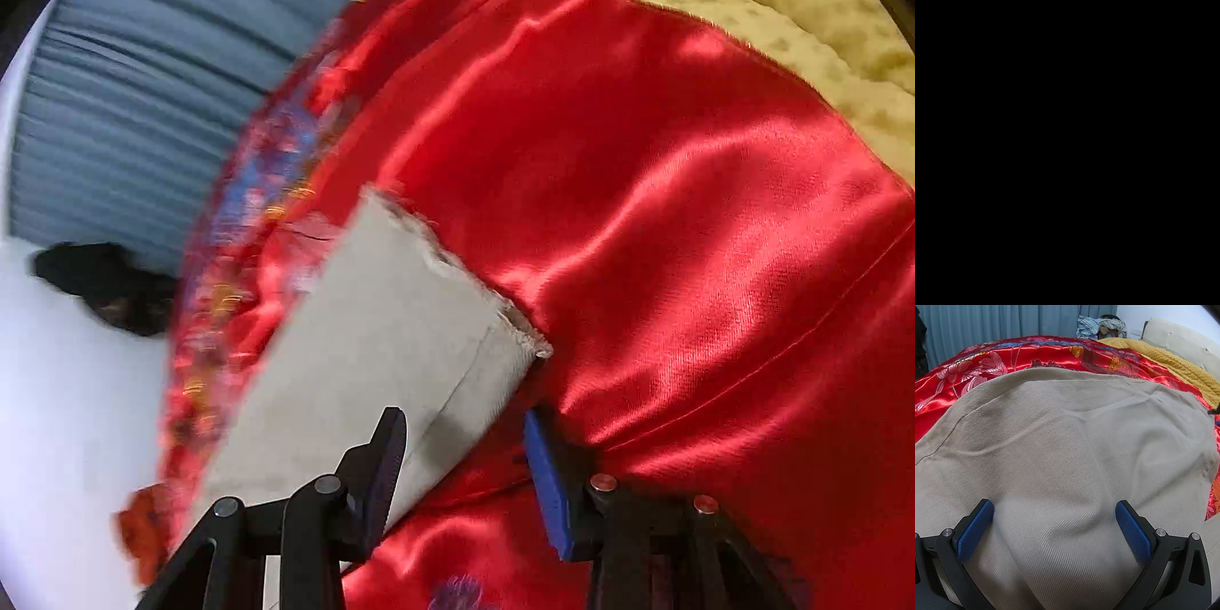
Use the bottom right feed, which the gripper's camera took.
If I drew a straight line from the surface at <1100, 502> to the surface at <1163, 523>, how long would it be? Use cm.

6.0

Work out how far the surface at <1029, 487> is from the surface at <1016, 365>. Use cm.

20.5

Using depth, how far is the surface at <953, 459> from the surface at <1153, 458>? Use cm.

17.9

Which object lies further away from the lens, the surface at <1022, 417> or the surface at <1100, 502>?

surface at <1022, 417>

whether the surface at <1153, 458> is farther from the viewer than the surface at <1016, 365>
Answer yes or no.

no

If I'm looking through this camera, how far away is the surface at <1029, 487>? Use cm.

9.4

